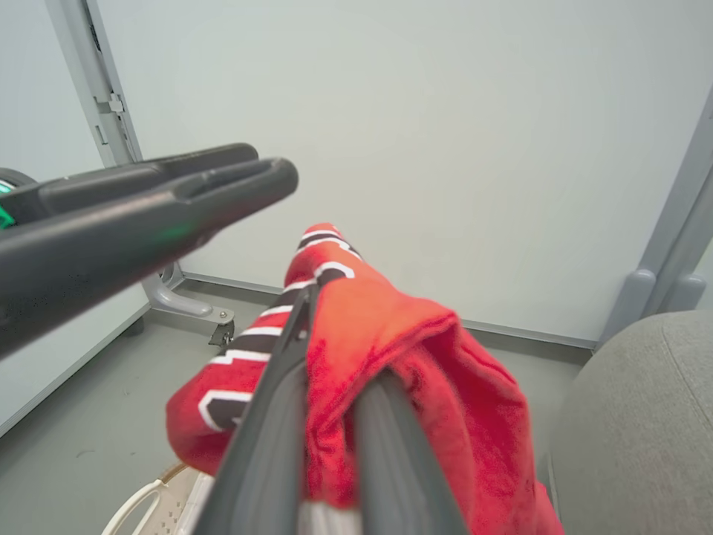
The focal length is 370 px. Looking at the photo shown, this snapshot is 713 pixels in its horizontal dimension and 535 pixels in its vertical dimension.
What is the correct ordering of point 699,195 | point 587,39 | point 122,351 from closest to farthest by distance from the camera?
point 587,39 → point 699,195 → point 122,351

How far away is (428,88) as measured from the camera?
54.6 cm

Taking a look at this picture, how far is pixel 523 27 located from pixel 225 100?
0.47 meters

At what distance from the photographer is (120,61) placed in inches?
25.06

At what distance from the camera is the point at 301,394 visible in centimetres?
7.2

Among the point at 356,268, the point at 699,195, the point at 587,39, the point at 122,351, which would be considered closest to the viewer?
the point at 356,268

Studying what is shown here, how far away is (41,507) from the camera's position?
1.605 ft

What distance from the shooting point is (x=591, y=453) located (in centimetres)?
36.1

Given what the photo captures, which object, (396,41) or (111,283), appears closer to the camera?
(111,283)

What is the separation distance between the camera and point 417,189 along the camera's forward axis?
628mm

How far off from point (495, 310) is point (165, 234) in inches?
27.54

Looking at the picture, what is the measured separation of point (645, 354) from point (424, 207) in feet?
1.22

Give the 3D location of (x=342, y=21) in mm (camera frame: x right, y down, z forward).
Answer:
(-20, -357, 525)

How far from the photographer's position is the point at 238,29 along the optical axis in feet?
1.84

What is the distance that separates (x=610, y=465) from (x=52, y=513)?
719mm

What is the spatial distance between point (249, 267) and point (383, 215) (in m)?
0.34

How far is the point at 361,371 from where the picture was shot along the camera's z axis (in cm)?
7.2

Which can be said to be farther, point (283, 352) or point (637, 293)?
point (637, 293)

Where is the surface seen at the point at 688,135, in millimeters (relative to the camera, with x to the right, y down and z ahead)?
(429, -171, 499)

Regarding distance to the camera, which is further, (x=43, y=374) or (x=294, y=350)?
(x=43, y=374)

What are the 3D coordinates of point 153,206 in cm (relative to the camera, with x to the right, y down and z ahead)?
(-4.8, -1.4, 8.1)

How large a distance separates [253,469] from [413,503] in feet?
0.08

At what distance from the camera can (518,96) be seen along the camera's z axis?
524 mm
